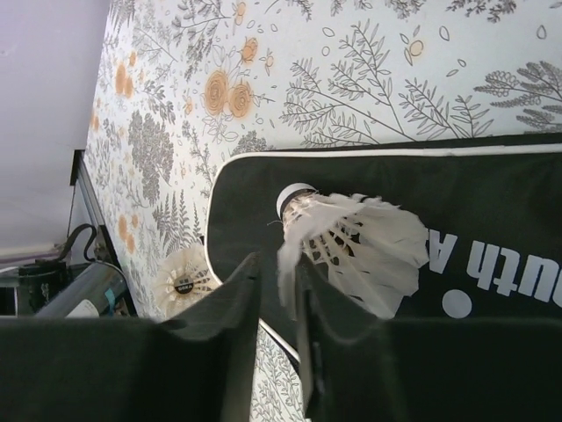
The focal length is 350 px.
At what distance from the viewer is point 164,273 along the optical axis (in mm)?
309

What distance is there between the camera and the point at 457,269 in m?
0.146

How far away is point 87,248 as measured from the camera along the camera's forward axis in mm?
603

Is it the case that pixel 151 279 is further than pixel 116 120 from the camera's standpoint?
No

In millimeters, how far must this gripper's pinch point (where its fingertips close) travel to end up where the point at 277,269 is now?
76

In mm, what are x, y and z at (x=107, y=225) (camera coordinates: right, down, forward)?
(-294, 18, 580)

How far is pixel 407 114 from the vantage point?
6.96 inches

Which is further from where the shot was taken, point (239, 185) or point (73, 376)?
point (239, 185)

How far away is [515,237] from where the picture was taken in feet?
0.426

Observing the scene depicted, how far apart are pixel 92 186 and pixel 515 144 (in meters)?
0.680

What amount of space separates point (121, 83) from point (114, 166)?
0.125 metres

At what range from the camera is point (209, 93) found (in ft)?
1.054

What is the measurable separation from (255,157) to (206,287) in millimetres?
145

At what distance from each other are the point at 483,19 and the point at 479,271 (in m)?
0.109

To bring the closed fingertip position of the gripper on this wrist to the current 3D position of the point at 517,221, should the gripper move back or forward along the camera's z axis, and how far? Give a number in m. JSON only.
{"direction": "back", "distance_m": 0.020}

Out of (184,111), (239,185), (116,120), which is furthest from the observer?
(116,120)

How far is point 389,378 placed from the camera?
0.031 metres

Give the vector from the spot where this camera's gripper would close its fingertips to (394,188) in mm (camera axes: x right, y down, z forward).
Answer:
(57, -32, 19)

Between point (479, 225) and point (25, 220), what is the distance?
2.901ft

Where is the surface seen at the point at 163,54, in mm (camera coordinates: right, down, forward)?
(-135, -184, 392)

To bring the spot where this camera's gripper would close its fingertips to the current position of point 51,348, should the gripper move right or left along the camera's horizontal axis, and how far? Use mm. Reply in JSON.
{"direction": "left", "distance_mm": 20}

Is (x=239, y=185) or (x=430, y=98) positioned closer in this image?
(x=430, y=98)

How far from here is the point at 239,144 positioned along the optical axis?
11.33 inches

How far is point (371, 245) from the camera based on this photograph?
163 mm

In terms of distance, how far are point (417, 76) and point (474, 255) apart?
0.303ft

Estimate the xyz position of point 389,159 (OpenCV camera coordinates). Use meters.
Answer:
(0.053, -0.027, 0.170)

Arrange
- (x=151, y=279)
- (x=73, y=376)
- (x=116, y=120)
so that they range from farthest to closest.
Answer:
(x=116, y=120), (x=151, y=279), (x=73, y=376)
